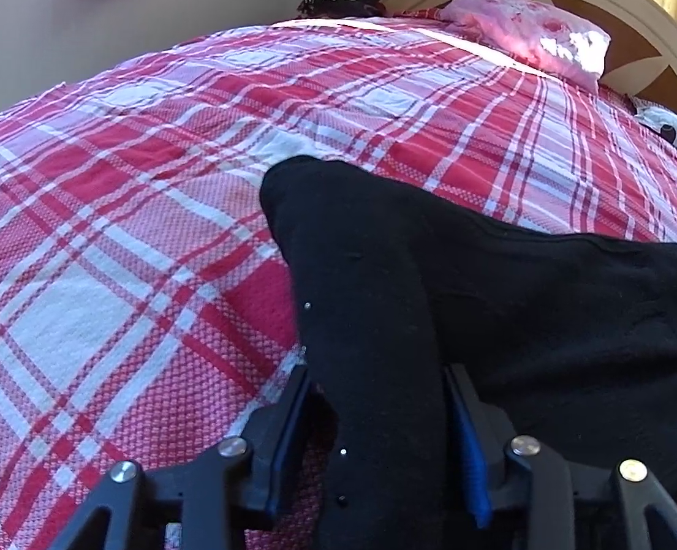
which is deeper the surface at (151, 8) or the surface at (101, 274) surface at (151, 8)
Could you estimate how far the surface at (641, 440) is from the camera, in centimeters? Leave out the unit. 10.5
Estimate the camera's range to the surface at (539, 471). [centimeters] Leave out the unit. 6.2
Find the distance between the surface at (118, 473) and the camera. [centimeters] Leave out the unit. 6.5
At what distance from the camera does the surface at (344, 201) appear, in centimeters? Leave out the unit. 12.3
